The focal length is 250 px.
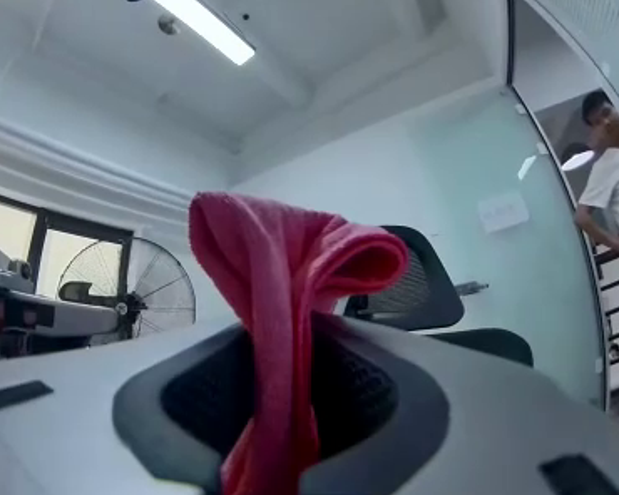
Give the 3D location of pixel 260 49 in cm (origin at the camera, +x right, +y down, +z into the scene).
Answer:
(-45.5, -187.3, 189.1)

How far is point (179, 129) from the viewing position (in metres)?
2.558

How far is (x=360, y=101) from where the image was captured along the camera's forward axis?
225.6 centimetres

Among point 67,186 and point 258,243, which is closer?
point 258,243

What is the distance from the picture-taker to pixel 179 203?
7.507 feet

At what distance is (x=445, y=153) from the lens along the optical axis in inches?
66.51

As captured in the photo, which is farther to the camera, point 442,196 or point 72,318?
point 442,196

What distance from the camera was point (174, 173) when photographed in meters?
2.508

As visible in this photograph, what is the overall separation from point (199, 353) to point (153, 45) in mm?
2904

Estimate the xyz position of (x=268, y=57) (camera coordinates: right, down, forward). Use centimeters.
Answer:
(-38.3, -183.7, 198.2)

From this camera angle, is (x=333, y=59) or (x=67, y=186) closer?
(x=67, y=186)

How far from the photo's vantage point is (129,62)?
1.741 meters

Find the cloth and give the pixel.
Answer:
(285, 273)

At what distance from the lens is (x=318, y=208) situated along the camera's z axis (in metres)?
2.329

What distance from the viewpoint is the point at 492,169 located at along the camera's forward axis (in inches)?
58.65

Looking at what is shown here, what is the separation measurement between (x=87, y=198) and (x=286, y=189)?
6.523ft

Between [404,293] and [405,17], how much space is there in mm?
2638

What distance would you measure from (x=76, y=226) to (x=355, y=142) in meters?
2.790
